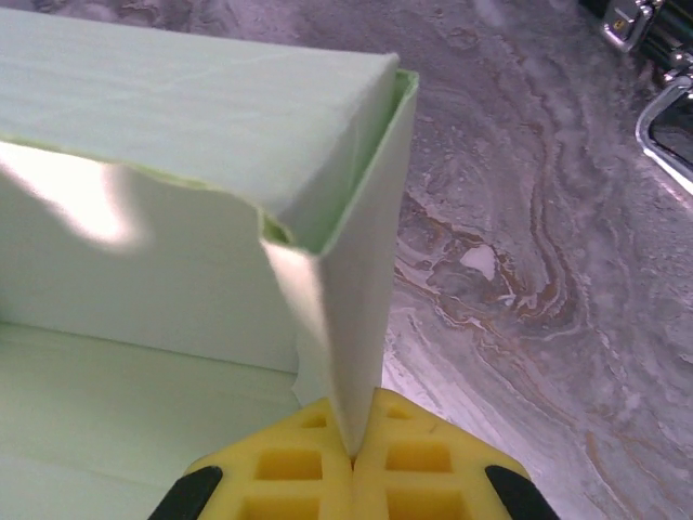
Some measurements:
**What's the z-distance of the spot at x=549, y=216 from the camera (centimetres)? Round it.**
Approximately 25 centimetres.

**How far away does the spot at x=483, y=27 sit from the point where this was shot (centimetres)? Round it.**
Approximately 29 centimetres.

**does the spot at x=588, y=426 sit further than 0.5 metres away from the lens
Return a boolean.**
False

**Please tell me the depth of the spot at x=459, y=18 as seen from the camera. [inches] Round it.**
Approximately 12 inches.

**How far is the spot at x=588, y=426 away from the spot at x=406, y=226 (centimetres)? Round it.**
Approximately 15 centimetres.

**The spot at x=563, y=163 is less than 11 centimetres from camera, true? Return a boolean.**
False

